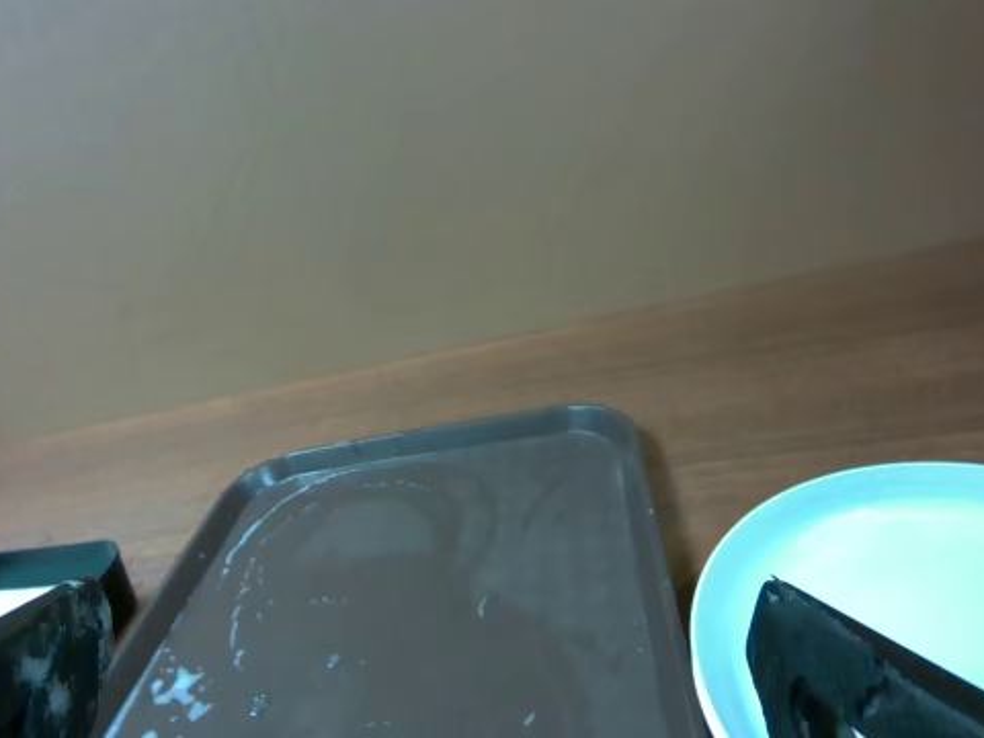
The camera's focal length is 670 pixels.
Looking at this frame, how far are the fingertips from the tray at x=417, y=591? ~11.1 in
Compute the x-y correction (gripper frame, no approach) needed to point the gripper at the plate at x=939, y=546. right by 8.4 in; down by 4.4 in
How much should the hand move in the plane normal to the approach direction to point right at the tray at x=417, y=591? left by 0.3 in; down by 7.5 in
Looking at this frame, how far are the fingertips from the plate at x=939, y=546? ~11.2 in
